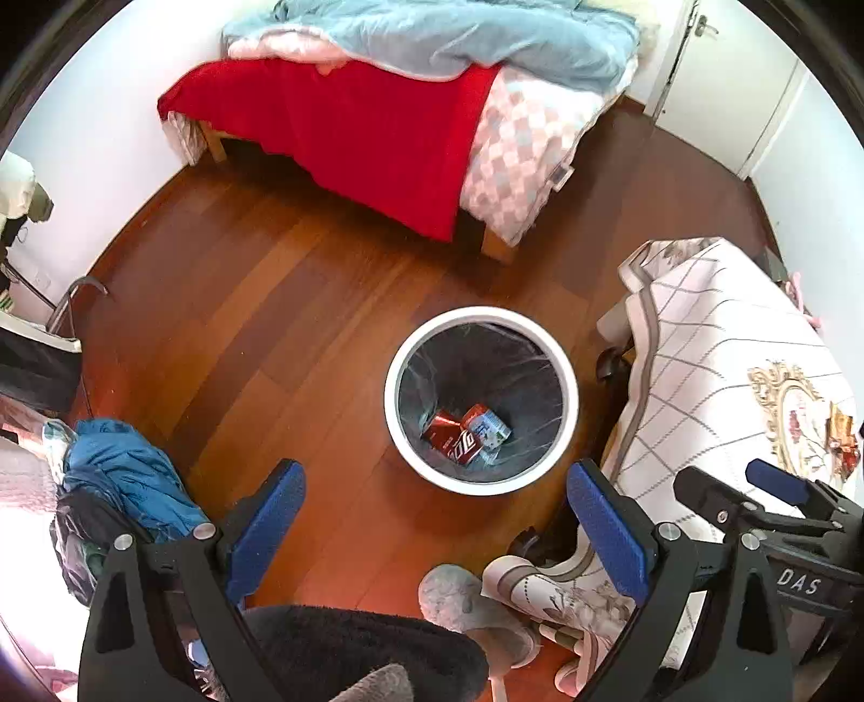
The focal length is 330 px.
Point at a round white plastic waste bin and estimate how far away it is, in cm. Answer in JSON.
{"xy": [480, 399], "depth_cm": 62.3}
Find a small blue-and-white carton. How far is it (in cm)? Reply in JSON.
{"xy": [488, 426], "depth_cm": 61.1}
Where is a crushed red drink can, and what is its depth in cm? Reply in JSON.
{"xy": [452, 434], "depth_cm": 60.8}
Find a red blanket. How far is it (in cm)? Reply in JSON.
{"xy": [351, 129], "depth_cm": 59.4}
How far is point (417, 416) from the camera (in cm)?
56.8
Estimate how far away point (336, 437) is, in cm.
65.4
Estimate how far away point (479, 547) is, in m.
0.577
